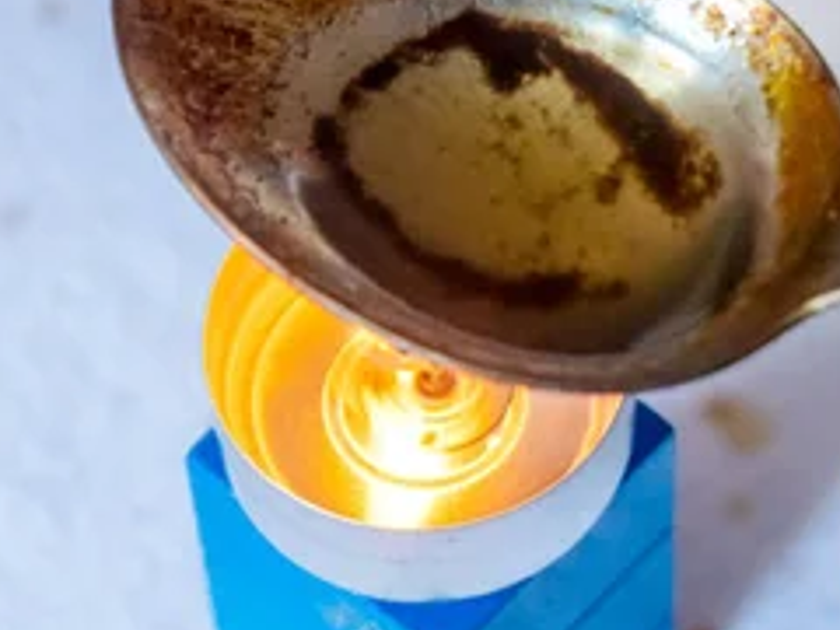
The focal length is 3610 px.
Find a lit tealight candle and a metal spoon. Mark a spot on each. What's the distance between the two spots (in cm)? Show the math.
Lit tealight candle: at (397, 449), depth ≈ 33.5 cm
Metal spoon: at (544, 141), depth ≈ 30.7 cm
Difference across the image ≈ 3.4 cm
Depth difference = 33.5 - 30.7 = 2.8 cm
Straight-line distance = √(difference across the image² + depth difference²) = √(3.4² + 2.8²) = 4.4 cm
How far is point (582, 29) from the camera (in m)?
0.313
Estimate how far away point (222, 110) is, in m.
0.300
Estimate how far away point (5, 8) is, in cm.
41.4
